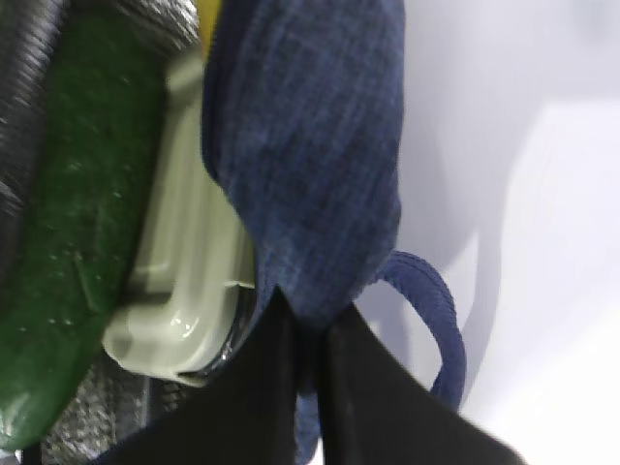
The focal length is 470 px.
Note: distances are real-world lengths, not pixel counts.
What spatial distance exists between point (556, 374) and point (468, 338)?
0.036 m

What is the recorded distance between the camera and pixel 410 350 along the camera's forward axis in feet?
0.736

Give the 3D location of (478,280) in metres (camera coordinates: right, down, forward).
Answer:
(0.072, 0.029, 0.208)

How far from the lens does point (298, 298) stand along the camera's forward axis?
9.9 cm

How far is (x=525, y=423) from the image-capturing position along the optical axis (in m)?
0.200

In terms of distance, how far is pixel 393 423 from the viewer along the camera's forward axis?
0.209 ft

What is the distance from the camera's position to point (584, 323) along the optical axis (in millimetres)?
186

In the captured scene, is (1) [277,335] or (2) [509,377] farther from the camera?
(2) [509,377]

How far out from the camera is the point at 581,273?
18.4cm

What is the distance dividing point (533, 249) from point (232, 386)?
157 millimetres

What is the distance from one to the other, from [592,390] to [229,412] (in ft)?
0.574

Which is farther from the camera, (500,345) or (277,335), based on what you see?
(500,345)

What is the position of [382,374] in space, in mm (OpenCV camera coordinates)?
(11, 26, 78)

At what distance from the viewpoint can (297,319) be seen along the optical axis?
9.7 centimetres

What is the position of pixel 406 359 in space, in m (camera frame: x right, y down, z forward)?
(0.044, 0.068, 0.225)

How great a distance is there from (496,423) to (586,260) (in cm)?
8.0

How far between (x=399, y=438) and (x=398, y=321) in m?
0.171

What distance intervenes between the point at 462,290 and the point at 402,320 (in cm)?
3.2

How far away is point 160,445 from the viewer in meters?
0.058

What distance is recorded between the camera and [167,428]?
0.063 meters

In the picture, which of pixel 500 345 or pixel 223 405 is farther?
pixel 500 345
